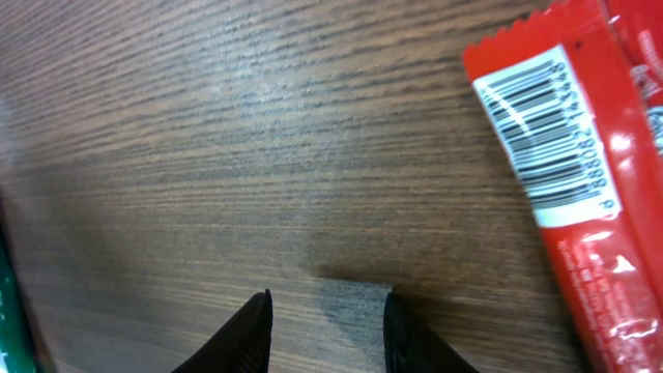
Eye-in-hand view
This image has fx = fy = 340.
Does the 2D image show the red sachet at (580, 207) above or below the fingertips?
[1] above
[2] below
1
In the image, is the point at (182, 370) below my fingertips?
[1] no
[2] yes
2
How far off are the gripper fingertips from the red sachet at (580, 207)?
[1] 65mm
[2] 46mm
1
